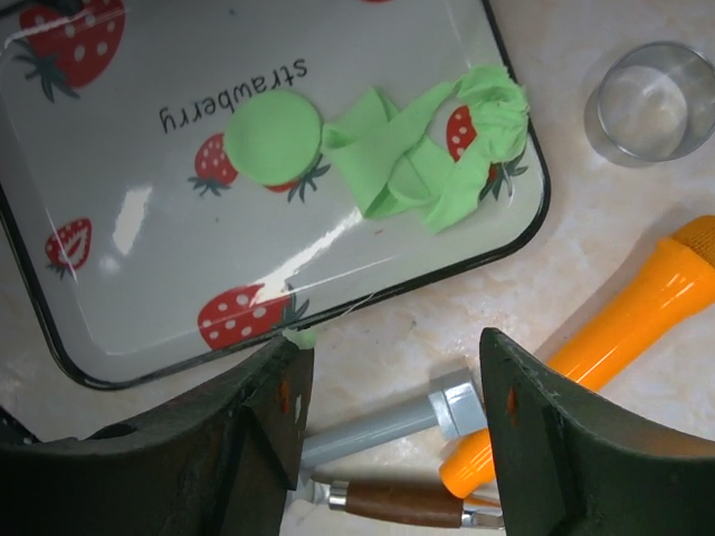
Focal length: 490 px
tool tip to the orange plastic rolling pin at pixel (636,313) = 19.7 cm
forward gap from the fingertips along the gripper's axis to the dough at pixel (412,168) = 17.3 cm
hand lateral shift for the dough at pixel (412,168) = Right 0.9 cm
